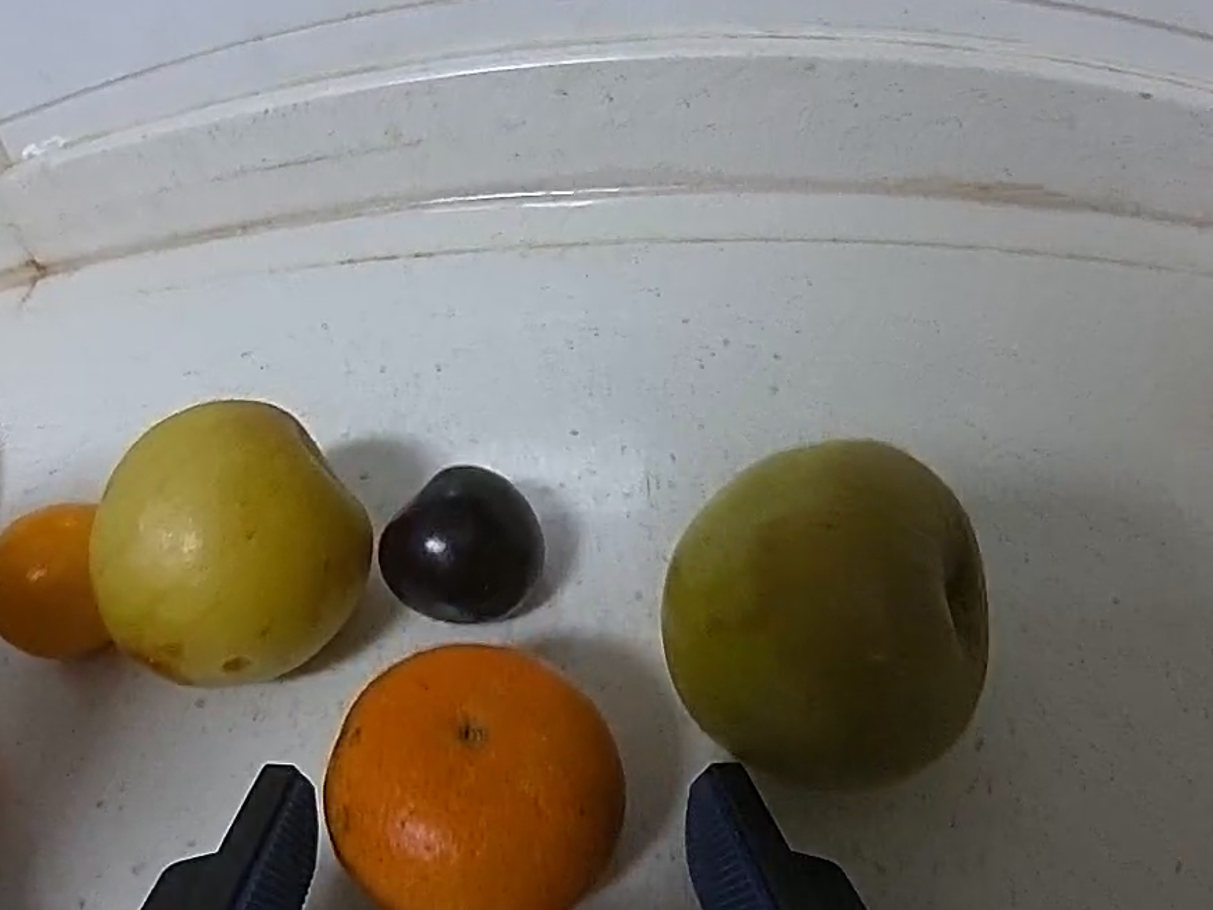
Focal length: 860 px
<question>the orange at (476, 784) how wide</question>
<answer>39 millimeters</answer>
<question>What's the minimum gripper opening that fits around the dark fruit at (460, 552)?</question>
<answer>Around 25 millimeters, I'd say.</answer>
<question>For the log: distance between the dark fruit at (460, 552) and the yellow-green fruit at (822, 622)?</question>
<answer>64 millimeters or so.</answer>
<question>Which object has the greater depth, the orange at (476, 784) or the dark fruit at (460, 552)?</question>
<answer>Looks like the dark fruit.</answer>
